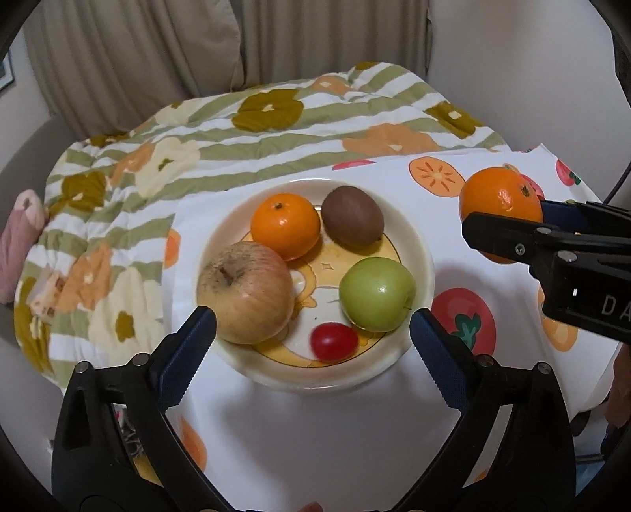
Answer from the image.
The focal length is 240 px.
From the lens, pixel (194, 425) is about 13.7 centimeters away.
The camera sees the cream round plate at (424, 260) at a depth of 18.3 centimeters.
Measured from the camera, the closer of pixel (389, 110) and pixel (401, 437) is pixel (401, 437).
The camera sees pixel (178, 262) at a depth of 23.3 centimeters.
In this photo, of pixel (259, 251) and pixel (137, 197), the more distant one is pixel (137, 197).
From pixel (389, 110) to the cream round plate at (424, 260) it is 70.7 centimeters.
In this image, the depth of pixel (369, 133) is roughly 66.6 centimeters.
